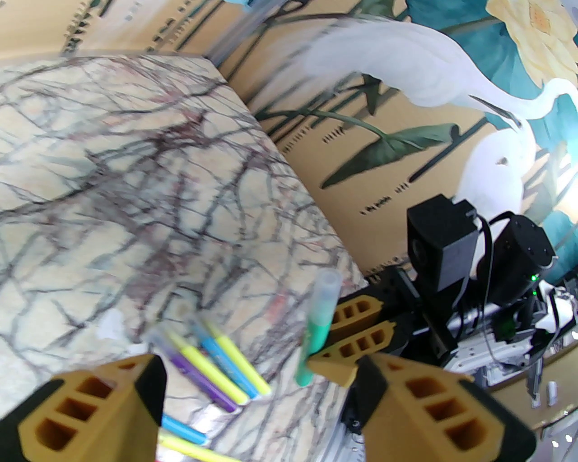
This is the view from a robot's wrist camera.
1. Point x=148, y=303 or point x=318, y=123, which one's closer?
Point x=148, y=303, it seems.
2. camera to point x=219, y=58 distance pls
It's roughly 68.0 cm from the lens.
3. Let me know the depth of point x=14, y=222.
The depth is 20.7 cm.
4. What is the depth value of point x=313, y=22?
Looks like 56.6 cm.
5. Say the depth of point x=409, y=265.
Maybe 67.7 cm.
